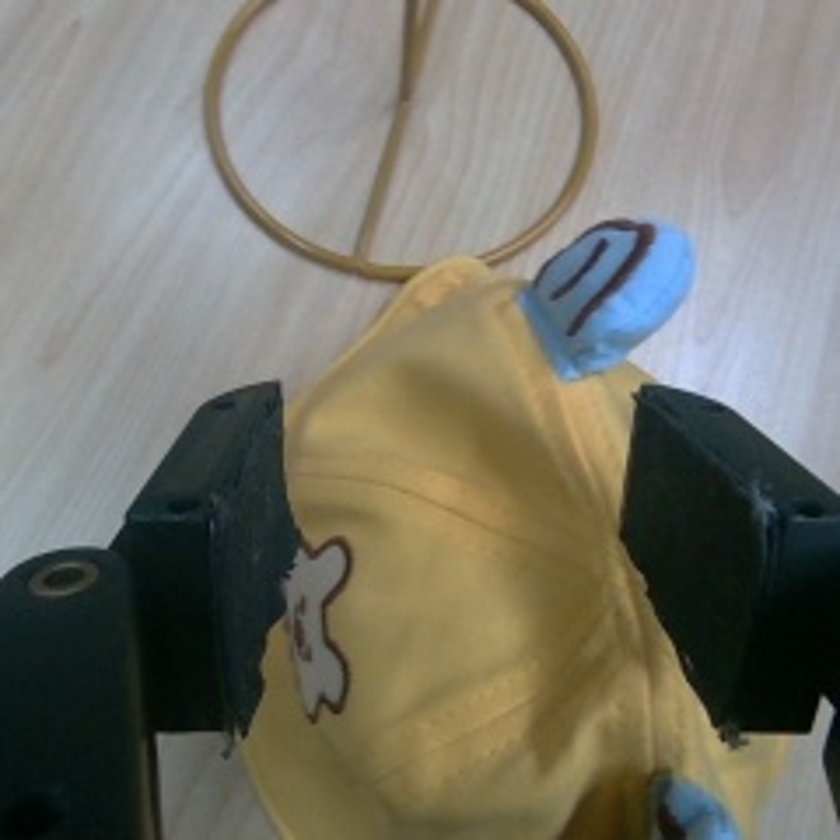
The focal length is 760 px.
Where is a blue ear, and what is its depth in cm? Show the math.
Pixel: (614, 285)
Endpoints: (545, 347), (677, 228)
Apparent span = √((677 − 545)² + (347 − 228)²) = 178 px
Physical span ≈ 3.6 cm
Distance from the camera = focal length × physical span ÷ apparent span = 760 × 3.6 ÷ 178 = 15.4 cm
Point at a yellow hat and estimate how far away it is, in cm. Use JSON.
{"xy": [484, 708], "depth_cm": 14.8}
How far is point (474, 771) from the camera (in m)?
0.146
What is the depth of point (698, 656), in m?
0.086
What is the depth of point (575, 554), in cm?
14.9
